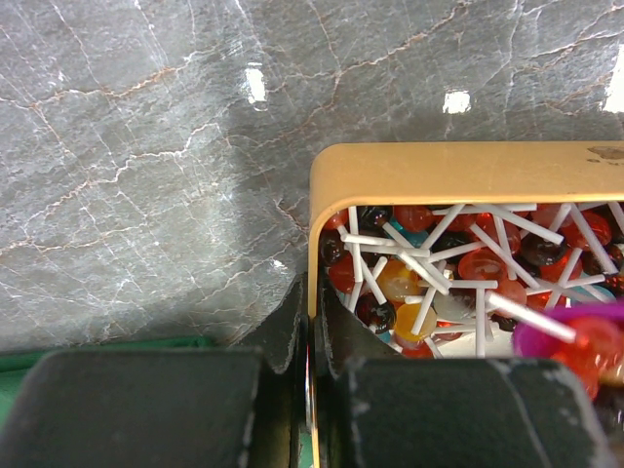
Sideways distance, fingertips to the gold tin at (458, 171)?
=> 4.1 centimetres to the right
